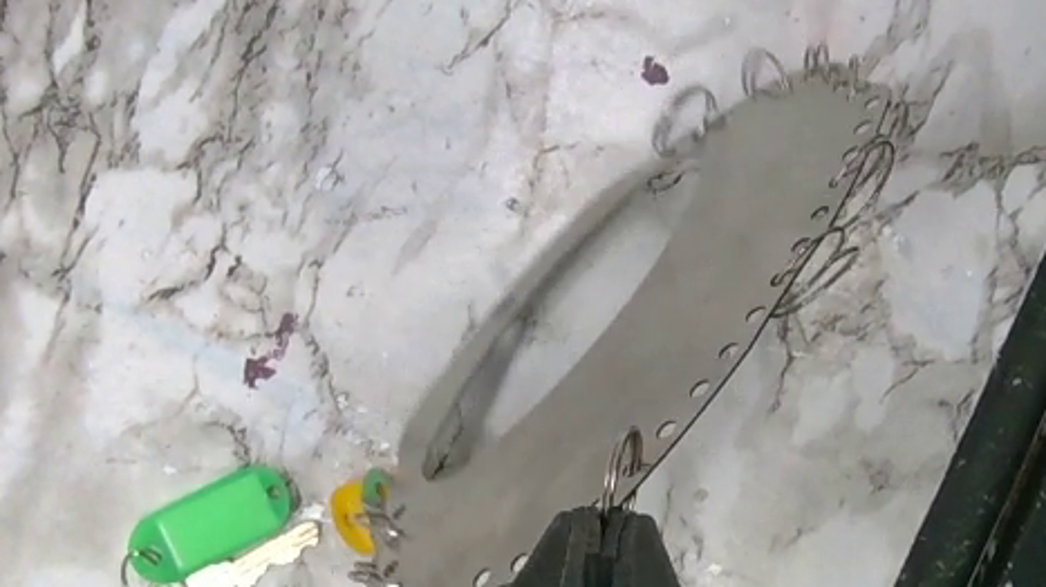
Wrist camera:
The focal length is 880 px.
width (the green key at (x=245, y=507)) - 22 millimetres
length estimate for the green key at (x=245, y=507) - 50 millimetres
distance from camera to the green key at (x=245, y=507) - 258 millimetres
